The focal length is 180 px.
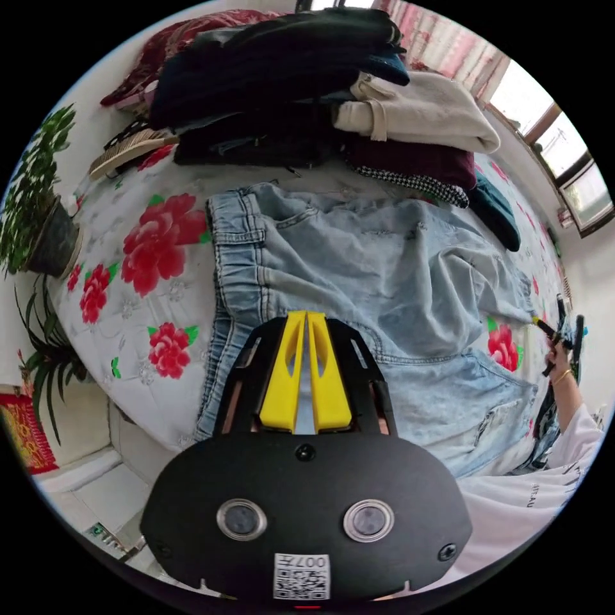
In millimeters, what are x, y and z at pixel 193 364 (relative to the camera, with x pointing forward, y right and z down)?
(181, -137, 61)

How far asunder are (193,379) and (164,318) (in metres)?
0.088

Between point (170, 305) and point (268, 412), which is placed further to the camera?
point (170, 305)

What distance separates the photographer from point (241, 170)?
23.6 centimetres

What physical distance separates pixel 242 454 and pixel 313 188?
0.311 metres

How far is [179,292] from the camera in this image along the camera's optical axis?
195 millimetres

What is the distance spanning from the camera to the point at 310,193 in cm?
23.9

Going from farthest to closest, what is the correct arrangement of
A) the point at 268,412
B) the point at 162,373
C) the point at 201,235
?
1. the point at 201,235
2. the point at 162,373
3. the point at 268,412

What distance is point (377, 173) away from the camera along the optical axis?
244mm

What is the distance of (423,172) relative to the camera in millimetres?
189

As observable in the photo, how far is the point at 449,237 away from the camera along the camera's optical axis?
25.5 centimetres

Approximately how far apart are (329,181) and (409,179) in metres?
0.151

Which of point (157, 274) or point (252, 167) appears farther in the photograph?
point (252, 167)

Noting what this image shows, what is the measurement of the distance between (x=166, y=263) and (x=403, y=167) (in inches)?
14.71

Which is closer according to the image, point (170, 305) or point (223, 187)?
point (170, 305)

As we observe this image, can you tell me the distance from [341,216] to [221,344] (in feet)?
0.764

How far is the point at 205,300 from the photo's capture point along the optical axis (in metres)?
0.197

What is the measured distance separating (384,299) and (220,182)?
0.311 m

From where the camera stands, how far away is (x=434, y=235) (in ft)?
0.801

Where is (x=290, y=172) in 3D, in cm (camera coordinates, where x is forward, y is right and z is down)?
(24.3, -3.1, -23.0)

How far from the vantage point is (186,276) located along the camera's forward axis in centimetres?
19.9

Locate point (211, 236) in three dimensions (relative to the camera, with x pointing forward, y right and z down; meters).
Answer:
(0.210, -0.133, -0.104)

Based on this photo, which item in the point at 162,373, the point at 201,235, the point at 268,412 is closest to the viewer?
the point at 268,412
